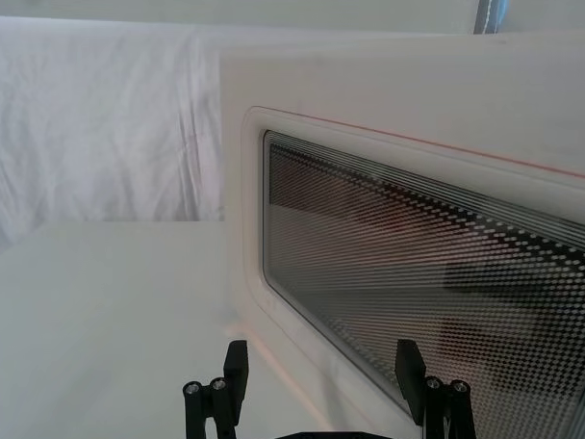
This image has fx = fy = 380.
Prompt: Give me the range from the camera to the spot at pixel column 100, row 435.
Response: 27.3 centimeters.

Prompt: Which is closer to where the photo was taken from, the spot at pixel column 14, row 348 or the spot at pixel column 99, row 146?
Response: The spot at pixel column 14, row 348.

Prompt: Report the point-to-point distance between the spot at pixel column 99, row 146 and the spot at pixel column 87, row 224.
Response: 13.3 centimeters.

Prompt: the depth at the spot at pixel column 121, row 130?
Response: 63.6 centimeters.

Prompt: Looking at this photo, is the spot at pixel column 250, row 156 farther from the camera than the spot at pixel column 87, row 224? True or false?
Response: False.

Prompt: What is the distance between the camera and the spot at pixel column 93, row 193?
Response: 66.8 centimeters.

